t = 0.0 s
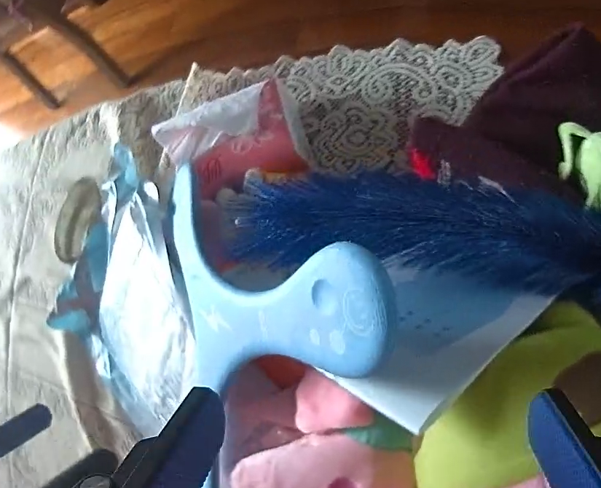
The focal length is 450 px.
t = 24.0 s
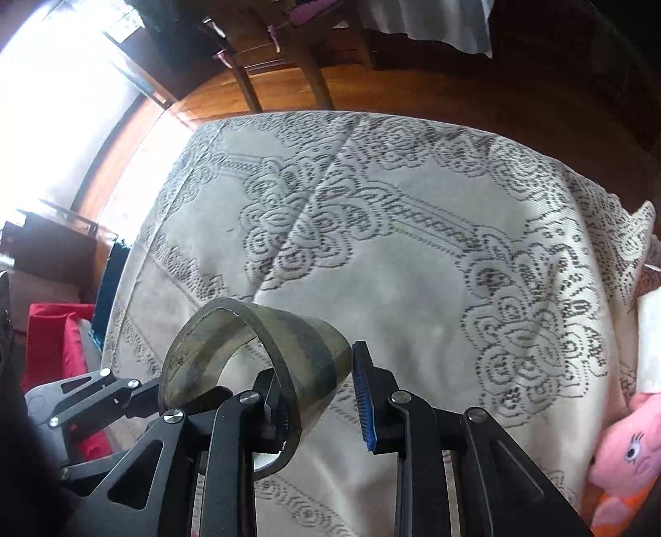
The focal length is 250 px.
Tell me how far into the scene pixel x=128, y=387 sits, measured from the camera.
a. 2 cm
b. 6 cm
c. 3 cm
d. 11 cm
d
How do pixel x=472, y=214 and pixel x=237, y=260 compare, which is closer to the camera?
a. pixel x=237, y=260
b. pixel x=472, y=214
b
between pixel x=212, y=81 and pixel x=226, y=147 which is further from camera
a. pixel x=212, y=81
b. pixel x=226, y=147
a
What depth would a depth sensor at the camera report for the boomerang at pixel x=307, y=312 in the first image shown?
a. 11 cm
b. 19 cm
b
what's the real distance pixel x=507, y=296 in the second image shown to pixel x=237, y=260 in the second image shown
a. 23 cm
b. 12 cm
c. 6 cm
a
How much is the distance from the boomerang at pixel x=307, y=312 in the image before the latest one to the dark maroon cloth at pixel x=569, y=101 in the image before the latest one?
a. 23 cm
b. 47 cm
a
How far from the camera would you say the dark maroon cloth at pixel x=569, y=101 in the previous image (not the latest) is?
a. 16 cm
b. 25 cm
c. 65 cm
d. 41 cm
b
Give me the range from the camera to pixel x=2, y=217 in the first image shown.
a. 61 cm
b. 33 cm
a
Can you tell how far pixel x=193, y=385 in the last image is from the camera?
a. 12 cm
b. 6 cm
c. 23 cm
a
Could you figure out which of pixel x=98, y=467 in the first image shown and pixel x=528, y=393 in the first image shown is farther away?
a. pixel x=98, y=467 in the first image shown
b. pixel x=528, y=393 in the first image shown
a
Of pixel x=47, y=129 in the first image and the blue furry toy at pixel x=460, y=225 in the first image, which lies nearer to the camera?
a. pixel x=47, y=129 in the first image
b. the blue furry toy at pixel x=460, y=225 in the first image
b
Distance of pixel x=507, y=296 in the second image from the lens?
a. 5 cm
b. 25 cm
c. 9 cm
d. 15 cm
d
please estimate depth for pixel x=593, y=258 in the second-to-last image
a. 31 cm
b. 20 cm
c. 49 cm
b
